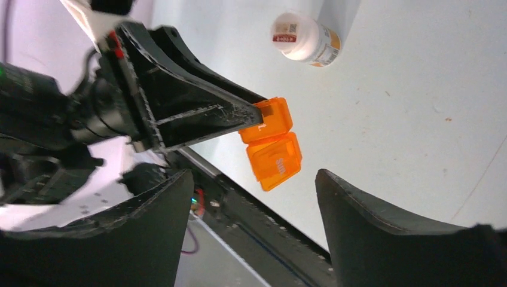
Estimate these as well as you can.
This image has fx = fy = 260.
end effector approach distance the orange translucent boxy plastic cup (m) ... 0.040
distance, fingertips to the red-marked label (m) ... 0.186
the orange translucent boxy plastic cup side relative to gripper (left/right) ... right
